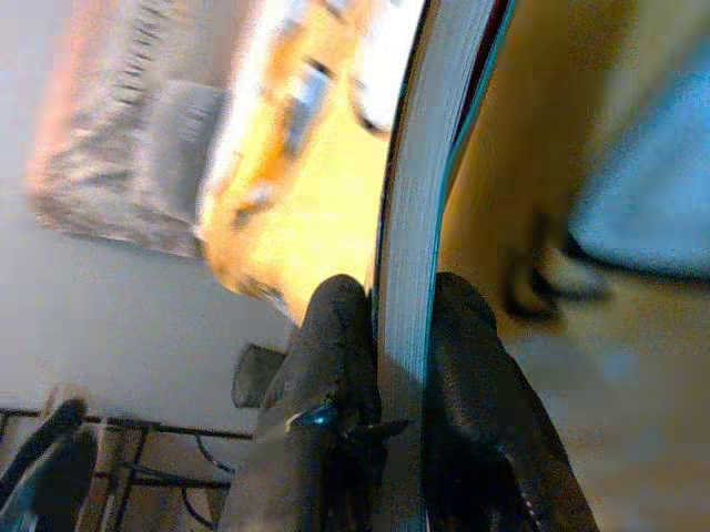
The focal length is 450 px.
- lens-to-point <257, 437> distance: 6.2 cm
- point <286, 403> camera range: 6.1 cm
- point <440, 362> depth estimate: 6.6 cm
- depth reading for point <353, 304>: 7.7 cm
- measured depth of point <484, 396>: 6.1 cm
